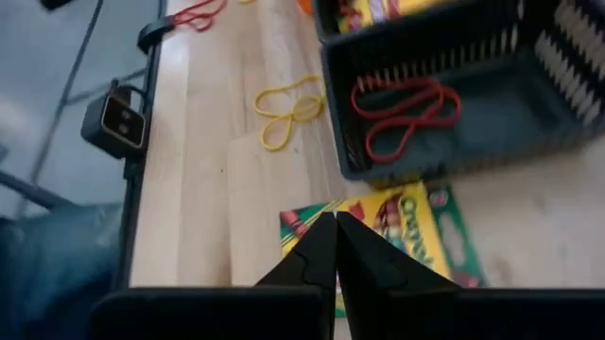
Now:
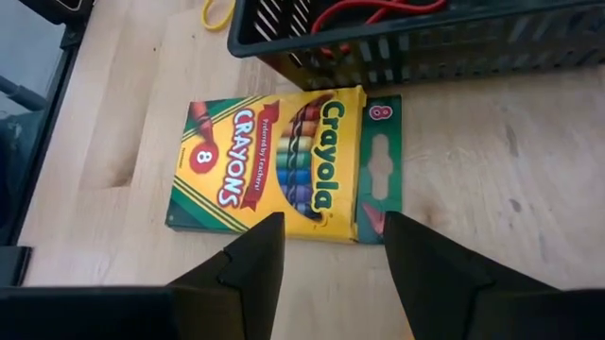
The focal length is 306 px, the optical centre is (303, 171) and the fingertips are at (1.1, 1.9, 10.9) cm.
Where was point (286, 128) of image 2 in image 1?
[375, 222]
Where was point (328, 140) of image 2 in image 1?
[412, 226]
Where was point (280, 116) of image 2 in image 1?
[365, 213]
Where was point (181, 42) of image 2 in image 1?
[245, 162]
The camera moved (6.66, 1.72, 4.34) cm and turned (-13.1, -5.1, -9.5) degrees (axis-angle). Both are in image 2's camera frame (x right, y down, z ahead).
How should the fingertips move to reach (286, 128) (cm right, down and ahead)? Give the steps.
Same point in image 1: (375, 222)
Lens distortion: small
Without the rotation = (375, 222) rotated by (13.1, 5.1, 9.5) degrees = (399, 166)
Shift in x = 399 - 286 = 113 px
Pixels from centre = 399 - 303 = 96 px
Depth = (focal length · move right - pixels from centre · move ahead) / shift = (306 · 6.66 - 96 · 4.34) / 113 = (2037.96 - 416.64) / 113 = 1621.32 / 113 = 14.3 cm
Right of the camera = (x - centre x) · depth / focal length = (286 - 303) · 14.3 / 306 = -0.8 cm
Down from the camera = (y - centre y) · depth / focal length = (128 - 171) · 14.3 / 306 = -2.0 cm
From the fingertips = (right, down, depth) - fingertips = (-0.8, -2.0, 14.3) - (1.1, 1.9, 10.9) = (-1.9, -3.9, 3.4) cm
Would the fingertips close on that exact spot? no
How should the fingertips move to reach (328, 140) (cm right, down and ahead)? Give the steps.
Same point in image 1: (412, 226)
Lens distortion: small
Without the rotation = (412, 226) rotated by (13.1, 5.1, 9.5) degrees = (436, 176)
Shift in x = 436 - 328 = 108 px
Pixels from centre = 436 - 303 = 133 px
Depth = (focal length · move right - pixels from centre · move ahead) / shift = (306 · 6.66 - 133 · 4.34) / 108 = (2037.96 - 577.22) / 108 = 1460.74 / 108 = 13.5 cm
Right of the camera = (x - centre x) · depth / focal length = (328 - 303) · 13.5 / 306 = 1.1 cm
Down from the camera = (y - centre y) · depth / focal length = (140 - 171) · 13.5 / 306 = -1.4 cm
From the fingertips = (right, down, depth) - fingertips = (1.1, -1.4, 13.5) - (1.1, 1.9, 10.9) = (0.0, -3.3, 2.6) cm
Would the fingertips close on that exact spot? no
